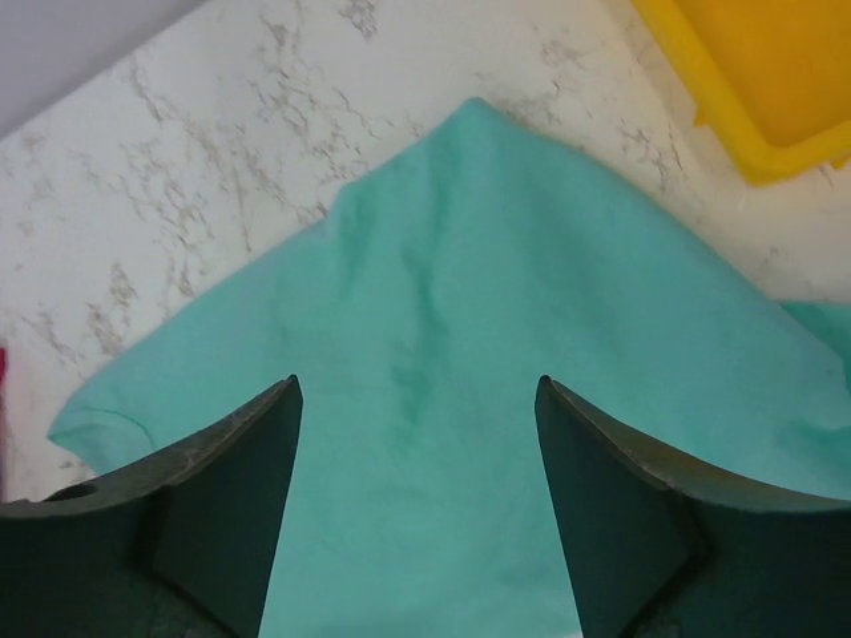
Is the straight-line separation between the yellow tray at x=763, y=65 and the gripper's fingertips at most 50 cm? Return JSON.
Answer: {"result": true}
Pretend the robot grabs the yellow tray at x=763, y=65 and brings it to the teal cloth at x=492, y=262. Does the gripper carry it left or right in the frame? Return JSON.
Answer: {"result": "left"}
The teal cloth at x=492, y=262 stays where it is. Does the yellow tray at x=763, y=65 need to move up or down in the image to get there? Return JSON.
Answer: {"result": "down"}
